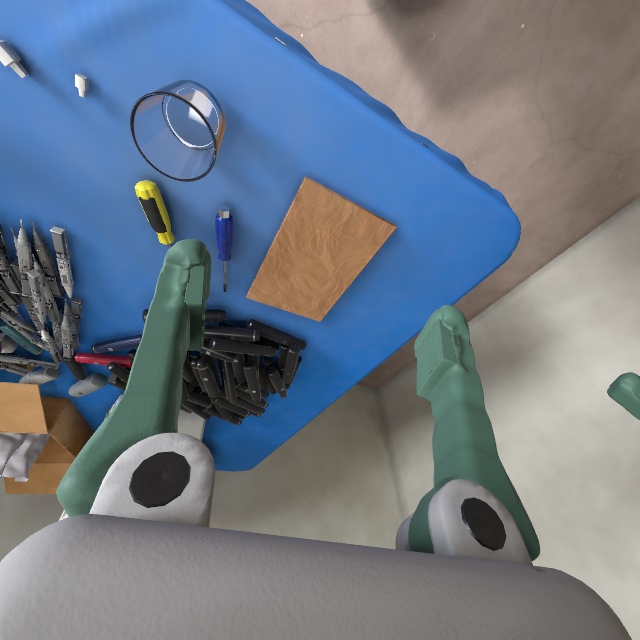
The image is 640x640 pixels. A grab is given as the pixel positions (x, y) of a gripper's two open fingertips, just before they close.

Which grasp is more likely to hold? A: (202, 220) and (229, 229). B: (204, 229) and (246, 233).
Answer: B

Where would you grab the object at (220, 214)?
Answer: [[210, 229], [240, 234]]

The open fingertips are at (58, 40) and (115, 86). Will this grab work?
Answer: No

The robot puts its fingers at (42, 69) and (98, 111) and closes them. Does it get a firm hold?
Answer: No

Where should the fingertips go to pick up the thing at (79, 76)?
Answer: [[64, 73], [100, 99]]

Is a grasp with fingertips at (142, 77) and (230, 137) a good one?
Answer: Yes

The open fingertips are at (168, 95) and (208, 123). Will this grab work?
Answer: No

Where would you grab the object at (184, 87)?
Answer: [[159, 78], [225, 148]]

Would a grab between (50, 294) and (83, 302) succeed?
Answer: No

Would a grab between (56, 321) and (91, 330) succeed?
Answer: Yes

